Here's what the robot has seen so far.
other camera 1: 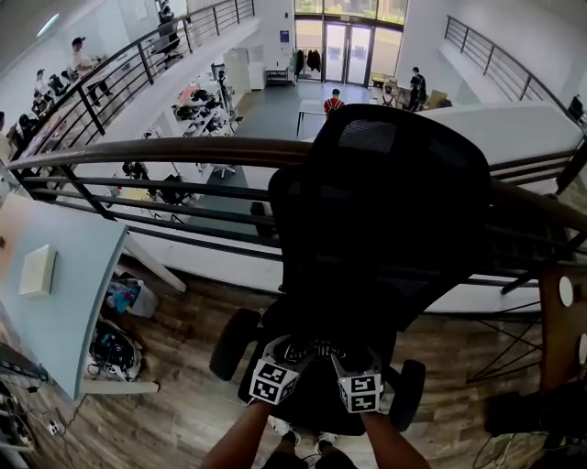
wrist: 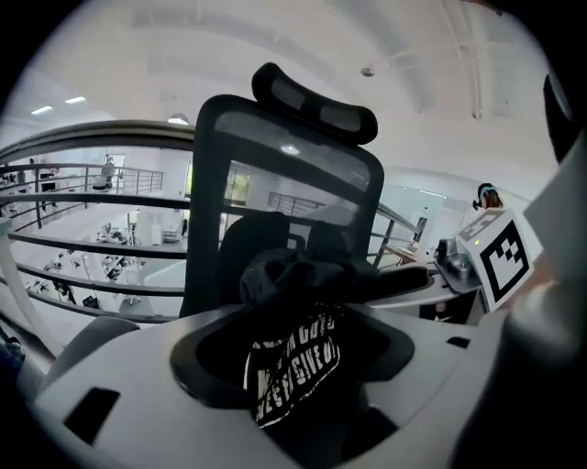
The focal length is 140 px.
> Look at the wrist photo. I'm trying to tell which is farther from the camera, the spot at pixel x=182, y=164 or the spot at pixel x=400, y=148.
spot at pixel x=182, y=164
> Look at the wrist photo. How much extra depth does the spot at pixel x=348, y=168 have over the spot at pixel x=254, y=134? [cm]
9.8
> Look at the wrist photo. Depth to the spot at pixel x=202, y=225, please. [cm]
23.1
